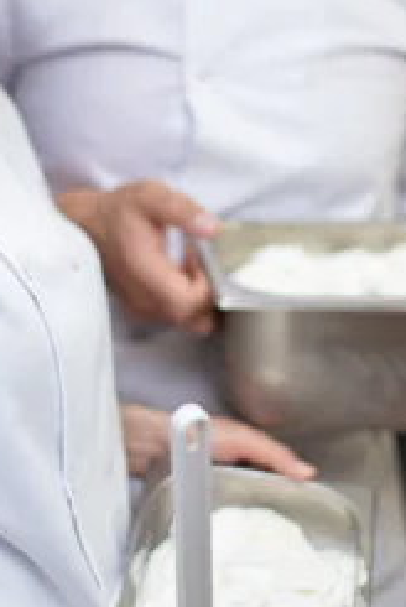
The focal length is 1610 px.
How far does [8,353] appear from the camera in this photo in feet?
3.51

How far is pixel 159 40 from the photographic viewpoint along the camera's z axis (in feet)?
4.70

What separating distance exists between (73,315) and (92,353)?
0.15 feet

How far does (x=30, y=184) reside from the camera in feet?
4.03

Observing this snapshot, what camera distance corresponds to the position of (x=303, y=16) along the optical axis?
1464mm

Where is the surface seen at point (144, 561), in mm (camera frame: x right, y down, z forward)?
(-45, 196, 1237)

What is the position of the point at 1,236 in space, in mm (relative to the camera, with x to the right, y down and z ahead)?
(-139, -46, 1103)

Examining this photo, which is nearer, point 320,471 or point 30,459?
point 30,459

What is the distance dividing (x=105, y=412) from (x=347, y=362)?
22cm

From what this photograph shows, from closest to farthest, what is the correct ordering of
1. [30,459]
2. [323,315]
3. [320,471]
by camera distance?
[30,459] → [323,315] → [320,471]

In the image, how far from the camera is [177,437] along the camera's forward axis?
3.17 ft

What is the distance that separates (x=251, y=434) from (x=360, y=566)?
0.20m

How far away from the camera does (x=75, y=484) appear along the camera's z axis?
3.81ft

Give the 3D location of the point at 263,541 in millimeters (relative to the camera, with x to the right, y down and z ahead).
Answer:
(48, 188, 1286)

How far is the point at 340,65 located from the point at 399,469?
0.40 meters

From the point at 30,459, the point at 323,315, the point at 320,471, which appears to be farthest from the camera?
the point at 320,471

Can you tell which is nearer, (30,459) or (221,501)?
(30,459)

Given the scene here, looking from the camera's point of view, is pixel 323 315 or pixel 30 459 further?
pixel 323 315

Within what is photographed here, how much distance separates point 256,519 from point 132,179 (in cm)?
34

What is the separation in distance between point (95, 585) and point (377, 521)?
456mm

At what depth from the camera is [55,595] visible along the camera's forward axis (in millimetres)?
1165

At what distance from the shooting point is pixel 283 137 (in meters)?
1.47

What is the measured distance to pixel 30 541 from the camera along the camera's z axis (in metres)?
1.12
